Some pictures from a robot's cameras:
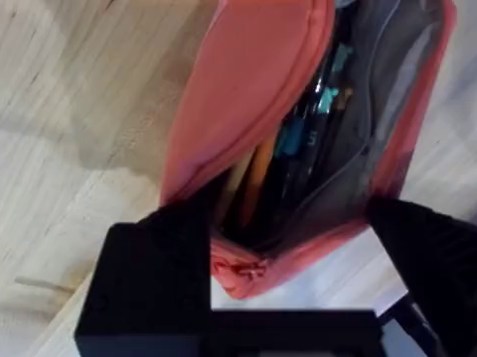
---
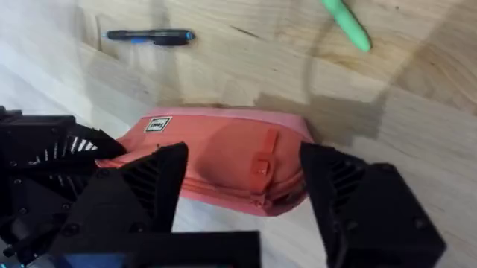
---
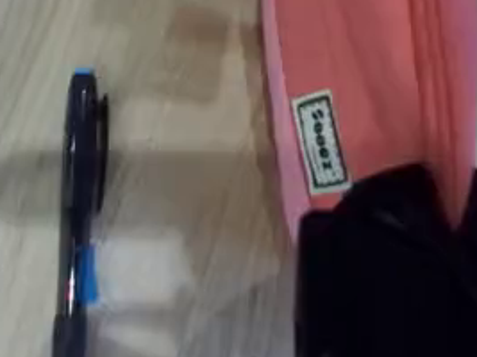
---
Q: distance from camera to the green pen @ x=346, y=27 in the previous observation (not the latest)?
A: 19.6 centimeters
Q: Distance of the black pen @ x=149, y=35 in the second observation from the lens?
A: 29.8 centimeters
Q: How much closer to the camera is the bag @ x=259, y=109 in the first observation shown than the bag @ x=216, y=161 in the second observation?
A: 5.4 centimeters
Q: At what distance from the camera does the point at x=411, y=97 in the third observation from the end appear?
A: 18.0 centimeters
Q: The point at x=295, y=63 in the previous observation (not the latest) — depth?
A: 23.3 centimeters
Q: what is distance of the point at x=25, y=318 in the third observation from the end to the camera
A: 27.8 centimeters
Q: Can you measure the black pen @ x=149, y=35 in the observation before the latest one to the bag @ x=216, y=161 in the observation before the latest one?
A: 17.1 centimeters
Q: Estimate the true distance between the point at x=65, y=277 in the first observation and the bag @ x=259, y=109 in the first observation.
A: 20.7 centimeters
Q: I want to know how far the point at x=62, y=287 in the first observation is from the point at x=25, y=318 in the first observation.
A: 4.4 centimeters
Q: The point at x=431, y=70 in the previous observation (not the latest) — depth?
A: 18.6 centimeters
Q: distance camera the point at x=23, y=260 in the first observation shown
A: 24.7 centimeters
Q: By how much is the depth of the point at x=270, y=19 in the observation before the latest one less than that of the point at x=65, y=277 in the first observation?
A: 3.8 centimeters
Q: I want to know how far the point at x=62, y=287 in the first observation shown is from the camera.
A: 27.3 centimeters
